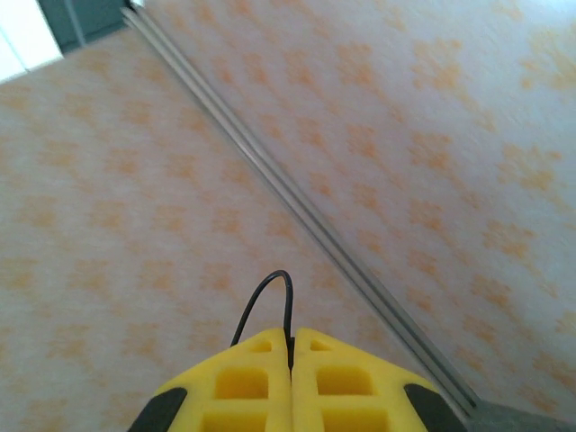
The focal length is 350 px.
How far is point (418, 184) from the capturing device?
0.412 metres

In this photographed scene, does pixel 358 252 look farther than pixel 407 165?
Yes

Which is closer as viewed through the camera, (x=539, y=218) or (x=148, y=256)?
(x=539, y=218)

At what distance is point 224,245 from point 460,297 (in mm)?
365

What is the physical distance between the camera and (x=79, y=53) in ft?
2.001

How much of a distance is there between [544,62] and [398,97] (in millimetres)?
132

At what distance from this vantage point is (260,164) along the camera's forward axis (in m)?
0.624

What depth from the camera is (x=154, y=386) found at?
500mm

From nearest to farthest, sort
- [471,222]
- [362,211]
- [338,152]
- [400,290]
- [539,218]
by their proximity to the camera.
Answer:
[539,218]
[471,222]
[338,152]
[362,211]
[400,290]

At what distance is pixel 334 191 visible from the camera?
1.807ft

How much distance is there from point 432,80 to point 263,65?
0.252 m

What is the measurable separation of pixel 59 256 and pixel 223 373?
1.807 ft

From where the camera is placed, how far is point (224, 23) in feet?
1.622

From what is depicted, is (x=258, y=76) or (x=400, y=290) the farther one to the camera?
(x=400, y=290)

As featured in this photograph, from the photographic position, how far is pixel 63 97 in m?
0.580

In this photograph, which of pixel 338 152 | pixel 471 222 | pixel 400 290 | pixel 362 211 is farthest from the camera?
pixel 400 290

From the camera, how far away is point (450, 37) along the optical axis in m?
0.287

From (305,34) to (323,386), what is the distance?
1.329 ft

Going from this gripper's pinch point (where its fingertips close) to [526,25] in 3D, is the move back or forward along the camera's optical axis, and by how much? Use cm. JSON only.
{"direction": "forward", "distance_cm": 15.1}

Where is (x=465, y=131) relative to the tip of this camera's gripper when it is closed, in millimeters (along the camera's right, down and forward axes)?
(163, -111, 235)

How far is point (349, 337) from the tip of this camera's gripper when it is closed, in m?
0.548

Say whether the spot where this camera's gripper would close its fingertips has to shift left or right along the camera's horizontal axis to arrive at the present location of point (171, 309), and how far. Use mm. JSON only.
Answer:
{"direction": "left", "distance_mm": 184}

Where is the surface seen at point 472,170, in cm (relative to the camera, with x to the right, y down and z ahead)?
(18.0, -4.2, 34.8)

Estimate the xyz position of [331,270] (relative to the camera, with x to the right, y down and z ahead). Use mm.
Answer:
(71, 102, 627)

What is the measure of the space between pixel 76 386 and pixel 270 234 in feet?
1.159

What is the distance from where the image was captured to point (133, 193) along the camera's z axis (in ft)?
1.864

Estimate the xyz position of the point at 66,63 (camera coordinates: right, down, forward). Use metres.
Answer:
(-0.387, -0.257, 0.598)
